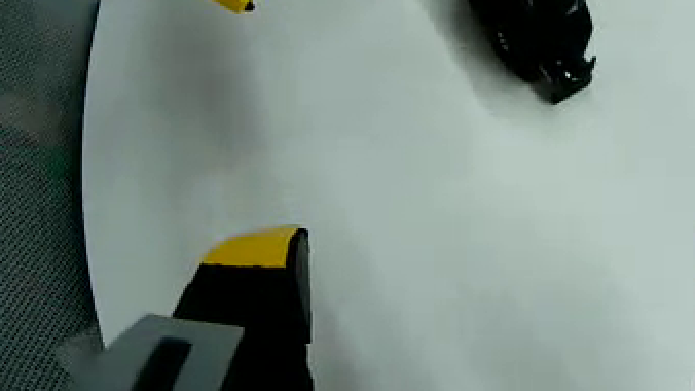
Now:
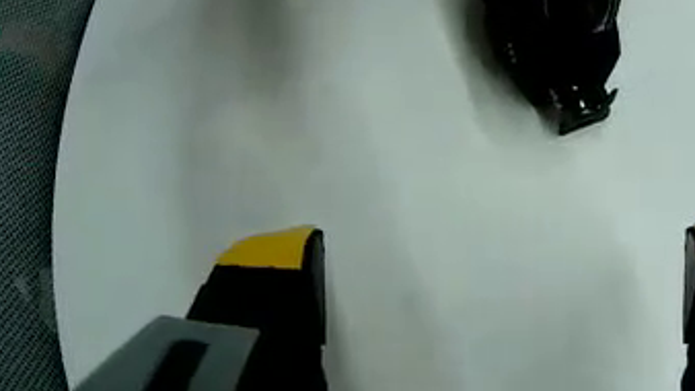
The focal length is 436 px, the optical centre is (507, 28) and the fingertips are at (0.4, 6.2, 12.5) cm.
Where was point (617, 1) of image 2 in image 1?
out of view
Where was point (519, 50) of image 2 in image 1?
[508, 38]
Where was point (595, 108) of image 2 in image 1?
[579, 75]
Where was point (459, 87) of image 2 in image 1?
[458, 80]
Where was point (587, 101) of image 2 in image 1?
[572, 72]
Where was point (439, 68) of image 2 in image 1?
[436, 68]
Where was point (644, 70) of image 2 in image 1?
[617, 51]
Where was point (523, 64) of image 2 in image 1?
[513, 50]
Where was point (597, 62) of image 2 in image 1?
[574, 38]
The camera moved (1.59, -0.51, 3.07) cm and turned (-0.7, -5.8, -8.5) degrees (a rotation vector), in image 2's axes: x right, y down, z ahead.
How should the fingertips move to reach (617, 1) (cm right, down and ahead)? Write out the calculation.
In image 1: out of view, so can't triangulate
Depth by eye ≈ 16.0 cm
Right of the camera = (x - centre x) · depth / focal length = (617 - 507) · 16.0 / 436 = 4.0 cm
Down from the camera = (y - centre y) · depth / focal length = (1 - 28) · 16.0 / 436 = -1.0 cm
Offset = (right, down, depth) - fingertips = (4.0, -1.0, 16.0) - (0.4, 6.2, 12.5) = (3.6, -7.2, 3.5) cm
Between the fingers? no
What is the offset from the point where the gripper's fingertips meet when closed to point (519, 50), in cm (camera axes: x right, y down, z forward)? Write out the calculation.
In image 1: (508, 38)
Lens distortion: small
With the camera's turn undone = (508, 38) rotated by (0.7, 5.8, 8.5) degrees = (551, 36)
Shift in x = 551 - 519 = 32 px
Pixels from centre = 551 - 507 = 44 px
Depth = (focal length · move right - pixels from centre · move ahead) / shift = (436 · 1.59 - 44 · 3.07) / 32 = (693.24 - 135.08) / 32 = 558.16 / 32 = 17.4 cm
Right of the camera = (x - centre x) · depth / focal length = (519 - 507) · 17.4 / 436 = 0.5 cm
Down from the camera = (y - centre y) · depth / focal length = (50 - 28) · 17.4 / 436 = 0.9 cm
Offset = (right, down, depth) - fingertips = (0.5, 0.9, 17.4) - (0.4, 6.2, 12.5) = (0.1, -5.3, 4.9) cm
Between the fingers? no
